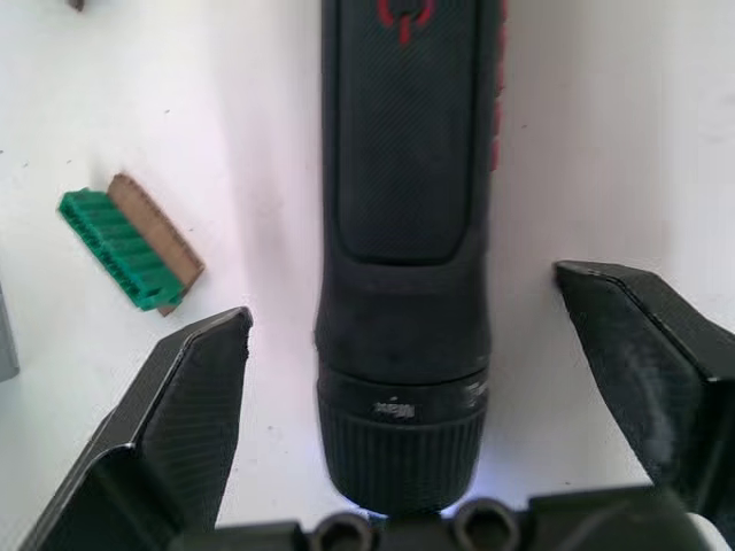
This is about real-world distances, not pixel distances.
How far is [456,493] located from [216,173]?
3.92 inches

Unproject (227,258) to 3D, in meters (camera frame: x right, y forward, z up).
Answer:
(-0.040, 0.127, 0.004)

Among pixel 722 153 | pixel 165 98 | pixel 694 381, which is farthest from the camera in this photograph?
pixel 165 98

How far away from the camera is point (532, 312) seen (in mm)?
102

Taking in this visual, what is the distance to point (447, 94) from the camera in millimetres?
75

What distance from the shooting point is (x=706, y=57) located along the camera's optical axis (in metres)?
0.08

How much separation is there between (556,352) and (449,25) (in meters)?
0.07

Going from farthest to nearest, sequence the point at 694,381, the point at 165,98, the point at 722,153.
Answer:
1. the point at 165,98
2. the point at 722,153
3. the point at 694,381

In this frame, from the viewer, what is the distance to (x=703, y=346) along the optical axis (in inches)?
2.47

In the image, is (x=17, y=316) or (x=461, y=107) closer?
(x=461, y=107)

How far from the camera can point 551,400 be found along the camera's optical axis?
10.1cm

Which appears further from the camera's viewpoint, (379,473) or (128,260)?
(128,260)

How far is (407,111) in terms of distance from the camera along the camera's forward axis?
76 mm

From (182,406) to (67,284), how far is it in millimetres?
110

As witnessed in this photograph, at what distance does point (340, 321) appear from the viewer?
90 mm

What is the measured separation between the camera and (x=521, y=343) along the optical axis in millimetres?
103

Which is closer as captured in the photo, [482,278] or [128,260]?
[482,278]

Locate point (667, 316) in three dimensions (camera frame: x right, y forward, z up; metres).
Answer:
(0.046, 0.068, -0.007)

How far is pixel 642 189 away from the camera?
0.301 feet

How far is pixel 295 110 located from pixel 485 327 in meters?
0.07

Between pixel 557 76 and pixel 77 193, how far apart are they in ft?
0.43

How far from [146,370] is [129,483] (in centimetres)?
1.8

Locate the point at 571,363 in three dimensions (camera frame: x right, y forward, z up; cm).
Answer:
(4.5, 10.0, -2.0)
